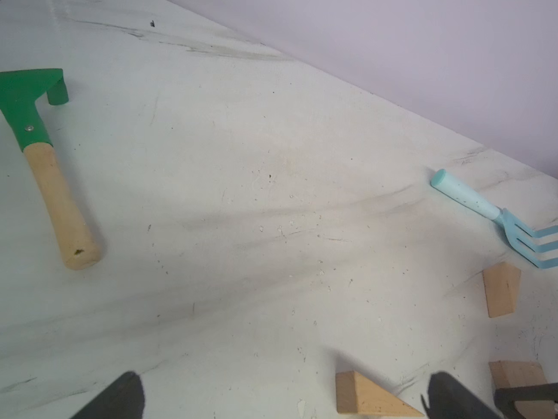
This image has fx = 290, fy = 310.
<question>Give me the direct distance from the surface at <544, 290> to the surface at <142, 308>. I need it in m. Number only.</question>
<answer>0.491</answer>
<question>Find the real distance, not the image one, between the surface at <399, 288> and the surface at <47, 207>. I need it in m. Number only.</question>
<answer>0.312</answer>
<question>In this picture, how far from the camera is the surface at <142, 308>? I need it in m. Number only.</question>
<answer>0.212</answer>
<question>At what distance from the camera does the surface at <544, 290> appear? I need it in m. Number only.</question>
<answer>0.377</answer>
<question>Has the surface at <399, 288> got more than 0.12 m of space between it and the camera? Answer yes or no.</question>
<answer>yes</answer>
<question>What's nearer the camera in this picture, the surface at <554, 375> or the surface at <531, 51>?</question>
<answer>surface at <554, 375></answer>
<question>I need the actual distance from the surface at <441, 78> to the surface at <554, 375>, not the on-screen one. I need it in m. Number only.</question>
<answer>0.405</answer>
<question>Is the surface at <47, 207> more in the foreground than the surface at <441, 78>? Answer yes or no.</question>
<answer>yes</answer>
